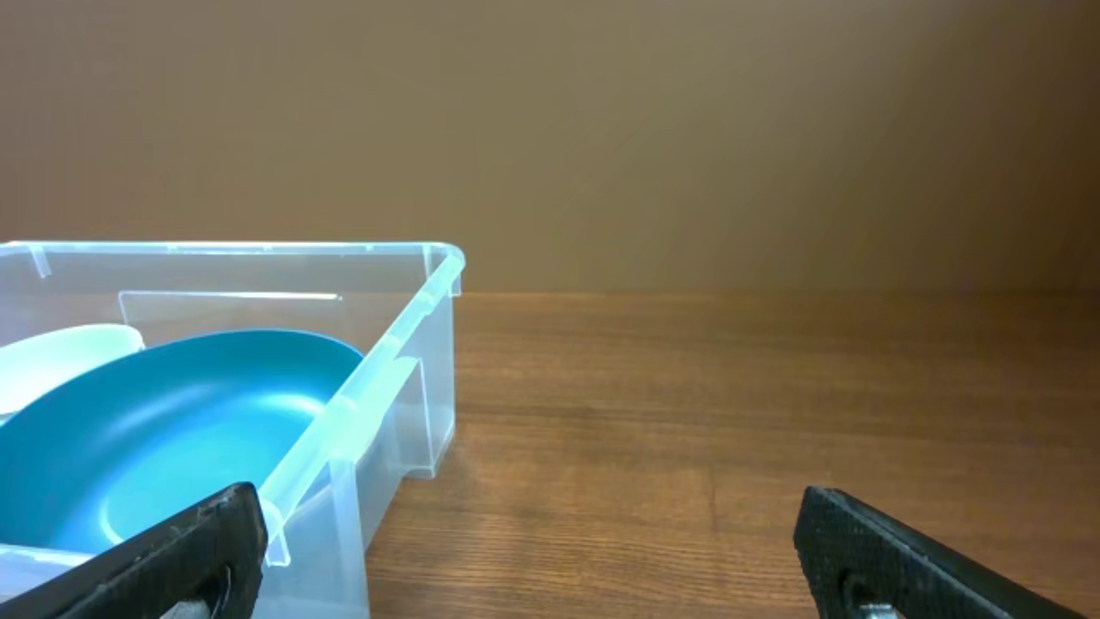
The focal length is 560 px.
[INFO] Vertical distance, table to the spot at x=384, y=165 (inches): 5.7
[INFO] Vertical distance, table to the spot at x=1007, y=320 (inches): 0.0
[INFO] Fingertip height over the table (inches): 7.4
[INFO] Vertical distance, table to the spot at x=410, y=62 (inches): 9.6
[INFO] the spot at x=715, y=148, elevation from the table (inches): 6.1
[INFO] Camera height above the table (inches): 10.3
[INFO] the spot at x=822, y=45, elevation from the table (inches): 9.7
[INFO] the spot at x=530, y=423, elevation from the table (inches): 0.0
